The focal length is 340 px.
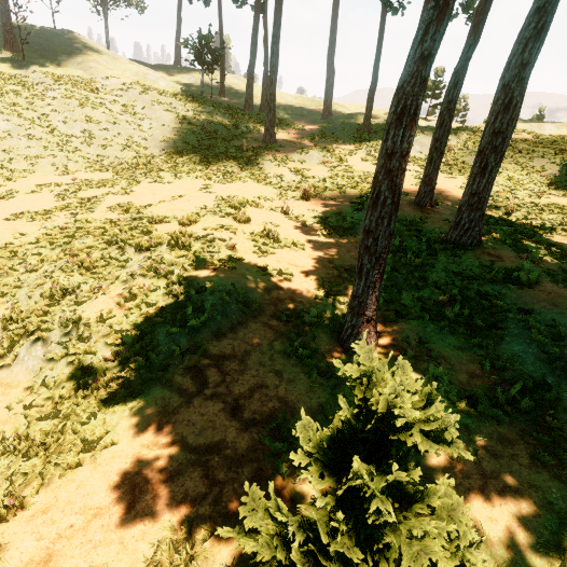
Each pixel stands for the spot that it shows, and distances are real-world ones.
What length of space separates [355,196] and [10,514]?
16839 millimetres

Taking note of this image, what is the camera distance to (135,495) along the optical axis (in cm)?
487

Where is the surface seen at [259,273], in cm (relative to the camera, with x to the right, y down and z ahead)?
(-70, -30, 1001)

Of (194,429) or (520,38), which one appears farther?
(520,38)

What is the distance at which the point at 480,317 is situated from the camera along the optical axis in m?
8.12

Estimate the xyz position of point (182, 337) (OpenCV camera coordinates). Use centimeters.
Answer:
(-220, 119, 758)

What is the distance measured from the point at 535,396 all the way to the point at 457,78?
12.1m

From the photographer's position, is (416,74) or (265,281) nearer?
(416,74)

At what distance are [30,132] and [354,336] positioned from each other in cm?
2724

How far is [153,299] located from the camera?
8817 mm

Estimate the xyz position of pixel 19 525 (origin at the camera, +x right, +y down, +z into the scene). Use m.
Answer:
(-3.47, 3.19, 4.60)

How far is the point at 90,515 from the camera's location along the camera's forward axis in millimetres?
4651

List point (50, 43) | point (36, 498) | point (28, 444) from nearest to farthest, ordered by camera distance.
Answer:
point (36, 498) → point (28, 444) → point (50, 43)

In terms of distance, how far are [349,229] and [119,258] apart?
28.6ft

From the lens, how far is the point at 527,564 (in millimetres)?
4114

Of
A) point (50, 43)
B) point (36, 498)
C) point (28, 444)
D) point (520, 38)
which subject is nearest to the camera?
point (36, 498)

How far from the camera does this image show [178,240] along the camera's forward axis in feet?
35.8

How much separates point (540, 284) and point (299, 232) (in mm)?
7873

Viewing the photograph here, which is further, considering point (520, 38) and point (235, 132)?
point (235, 132)

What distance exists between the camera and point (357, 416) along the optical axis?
261cm

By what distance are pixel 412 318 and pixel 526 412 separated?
3111 mm

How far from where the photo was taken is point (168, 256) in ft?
31.8

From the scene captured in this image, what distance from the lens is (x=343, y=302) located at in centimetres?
940
